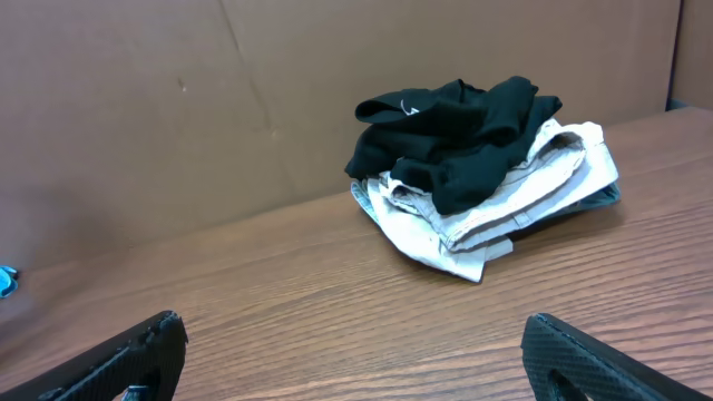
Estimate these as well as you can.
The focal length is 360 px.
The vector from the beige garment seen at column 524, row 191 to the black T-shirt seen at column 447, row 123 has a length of 0.10 m.
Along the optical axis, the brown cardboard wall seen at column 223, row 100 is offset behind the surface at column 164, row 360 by 0.48 m.
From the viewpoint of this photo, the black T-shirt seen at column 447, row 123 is 0.38 m away.
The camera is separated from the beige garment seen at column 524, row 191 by 0.36 m.
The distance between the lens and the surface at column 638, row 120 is 0.59 m.
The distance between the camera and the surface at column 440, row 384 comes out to 0.27 m.
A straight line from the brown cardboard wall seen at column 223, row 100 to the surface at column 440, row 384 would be 0.49 m long.
